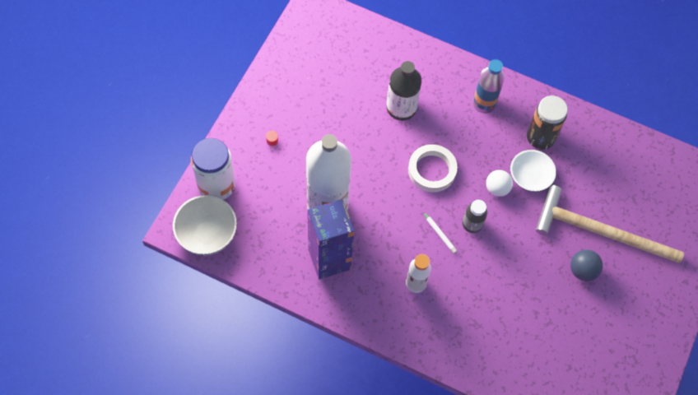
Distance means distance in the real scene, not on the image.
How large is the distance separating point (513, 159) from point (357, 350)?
3.281ft

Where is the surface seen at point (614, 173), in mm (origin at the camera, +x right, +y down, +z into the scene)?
(589, -54, 2246)

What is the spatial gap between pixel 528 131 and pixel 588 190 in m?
0.184

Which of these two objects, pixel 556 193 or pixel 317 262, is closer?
pixel 317 262

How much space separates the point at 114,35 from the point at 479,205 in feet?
5.944

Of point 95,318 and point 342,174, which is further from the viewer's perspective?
point 95,318

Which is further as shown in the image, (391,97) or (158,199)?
(158,199)

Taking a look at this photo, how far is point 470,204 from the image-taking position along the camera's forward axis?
2.131 m

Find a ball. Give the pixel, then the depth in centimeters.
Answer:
[499, 183], 216.8 centimeters

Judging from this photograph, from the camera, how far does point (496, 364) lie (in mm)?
2060

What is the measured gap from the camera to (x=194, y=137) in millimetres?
3298

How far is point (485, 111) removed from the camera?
229.1 centimetres

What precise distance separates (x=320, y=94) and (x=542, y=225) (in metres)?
0.579

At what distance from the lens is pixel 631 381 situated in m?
2.053

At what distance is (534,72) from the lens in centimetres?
343.7

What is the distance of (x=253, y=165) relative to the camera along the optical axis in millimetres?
2228

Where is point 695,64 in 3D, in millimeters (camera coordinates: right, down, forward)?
(1187, -456, 3470)

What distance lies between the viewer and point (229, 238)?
2.132 meters
